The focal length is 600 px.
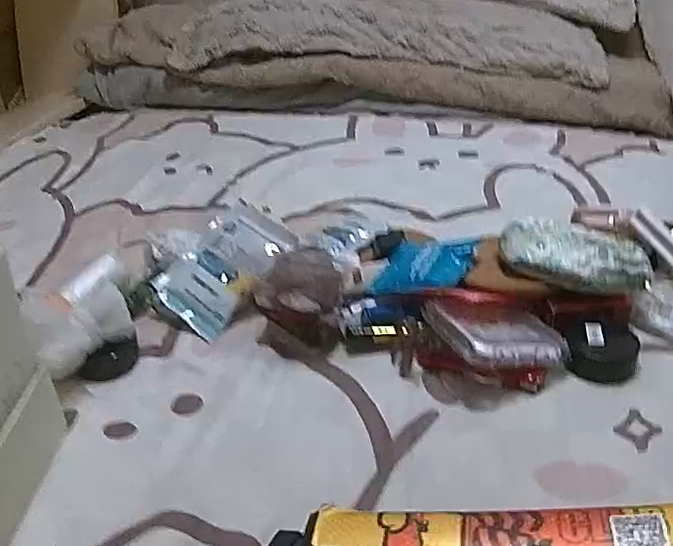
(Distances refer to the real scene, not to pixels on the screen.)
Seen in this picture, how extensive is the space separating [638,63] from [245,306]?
0.80m

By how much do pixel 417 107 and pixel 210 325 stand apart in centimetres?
55.0

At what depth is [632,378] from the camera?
0.33 metres

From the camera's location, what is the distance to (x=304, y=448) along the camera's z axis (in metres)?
0.31

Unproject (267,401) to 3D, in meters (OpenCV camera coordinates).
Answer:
(-0.042, 0.074, 0.348)

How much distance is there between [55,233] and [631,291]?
20.79 inches

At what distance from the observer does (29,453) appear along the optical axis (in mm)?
285

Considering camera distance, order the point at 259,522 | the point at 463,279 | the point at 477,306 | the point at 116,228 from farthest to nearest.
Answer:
the point at 116,228
the point at 463,279
the point at 477,306
the point at 259,522

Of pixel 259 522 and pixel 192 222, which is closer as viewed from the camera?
pixel 259 522

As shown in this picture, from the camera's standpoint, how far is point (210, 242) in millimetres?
456

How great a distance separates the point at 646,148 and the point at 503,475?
60.9 centimetres

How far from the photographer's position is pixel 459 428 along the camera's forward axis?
1.019ft

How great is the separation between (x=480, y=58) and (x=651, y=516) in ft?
2.77

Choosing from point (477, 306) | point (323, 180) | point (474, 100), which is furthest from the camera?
point (474, 100)

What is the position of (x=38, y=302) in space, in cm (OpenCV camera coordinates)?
(-19.9, 1.0, 36.3)

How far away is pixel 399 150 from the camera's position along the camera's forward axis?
71.4cm

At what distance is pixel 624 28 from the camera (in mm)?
890

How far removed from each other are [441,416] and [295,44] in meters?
0.70

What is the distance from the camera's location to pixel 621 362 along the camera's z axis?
32.7 centimetres

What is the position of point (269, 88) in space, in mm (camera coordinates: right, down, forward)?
(-114, -282, 893)

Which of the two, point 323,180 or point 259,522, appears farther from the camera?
point 323,180

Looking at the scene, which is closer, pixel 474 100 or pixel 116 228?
pixel 116 228

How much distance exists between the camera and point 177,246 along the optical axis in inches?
17.98
